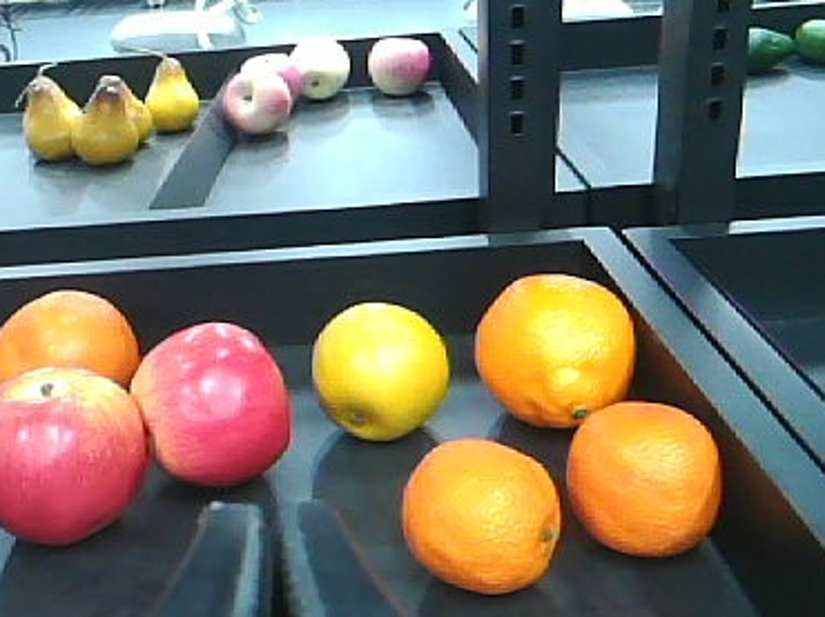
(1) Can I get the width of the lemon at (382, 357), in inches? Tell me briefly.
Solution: For the lemon at (382, 357), the width is 3.2 in.
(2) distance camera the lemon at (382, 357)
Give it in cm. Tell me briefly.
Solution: The camera sees the lemon at (382, 357) at a depth of 64.4 cm.
